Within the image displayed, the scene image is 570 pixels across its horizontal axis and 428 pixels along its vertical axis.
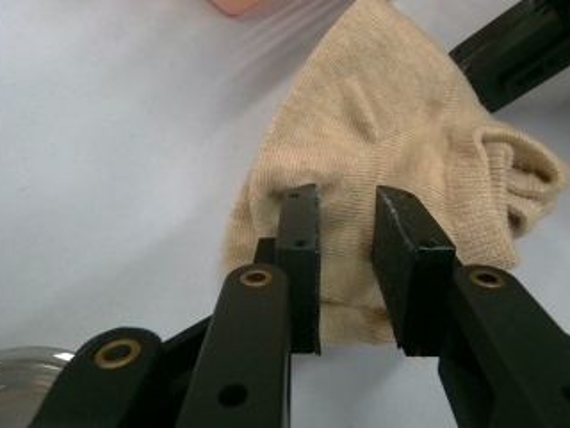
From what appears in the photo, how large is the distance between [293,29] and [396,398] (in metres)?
0.14

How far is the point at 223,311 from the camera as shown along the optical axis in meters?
0.06

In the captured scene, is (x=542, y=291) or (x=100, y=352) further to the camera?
(x=542, y=291)

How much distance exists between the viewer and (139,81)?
13.1 cm

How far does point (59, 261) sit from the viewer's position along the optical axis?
106mm

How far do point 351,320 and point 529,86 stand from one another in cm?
10.2

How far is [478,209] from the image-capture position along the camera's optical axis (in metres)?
0.09

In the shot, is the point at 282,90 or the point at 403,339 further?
the point at 282,90

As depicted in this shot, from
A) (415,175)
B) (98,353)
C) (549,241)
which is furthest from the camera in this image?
(549,241)

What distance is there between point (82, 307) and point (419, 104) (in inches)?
4.11

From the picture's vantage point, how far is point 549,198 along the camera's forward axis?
0.10 metres

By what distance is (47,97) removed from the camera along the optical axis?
0.12m

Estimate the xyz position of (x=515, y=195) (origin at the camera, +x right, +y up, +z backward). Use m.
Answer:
(0.058, 0.005, -0.094)

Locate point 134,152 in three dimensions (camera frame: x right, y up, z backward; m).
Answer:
(-0.046, 0.019, -0.121)

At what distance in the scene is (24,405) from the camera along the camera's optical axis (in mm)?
91

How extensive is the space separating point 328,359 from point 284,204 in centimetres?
5.1

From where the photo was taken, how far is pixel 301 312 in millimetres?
73
